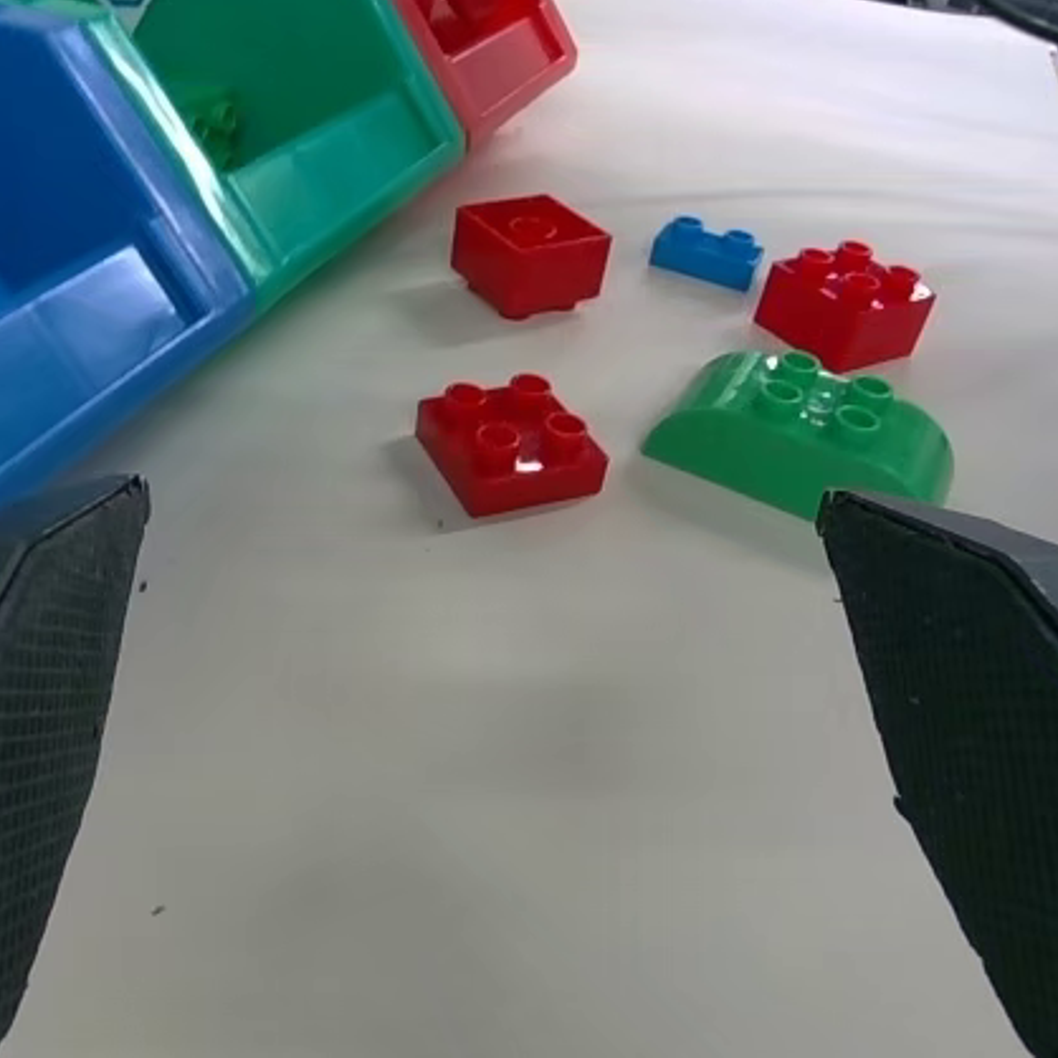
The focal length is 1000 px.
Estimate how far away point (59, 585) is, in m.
0.08
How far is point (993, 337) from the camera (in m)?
0.29
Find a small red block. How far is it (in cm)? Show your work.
Pixel: (527, 254)
Endpoints: (454, 267), (607, 245)
Size in the image = √((607 − 454)² + (267 − 245)²) = 155 px
Actual size ≈ 4.3 cm
Depth = focal length × actual size ÷ size in the image = 1000 × 4.3 ÷ 155 = 27.7 cm
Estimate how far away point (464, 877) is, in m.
0.14
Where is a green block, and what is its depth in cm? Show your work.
Pixel: (785, 431)
Endpoints: (684, 396), (948, 484)
Size in the image = √((948 − 684)² + (484 − 396)²) = 278 px
Actual size ≈ 5.7 cm
Depth = focal length × actual size ÷ size in the image = 1000 × 5.7 ÷ 278 = 20.5 cm
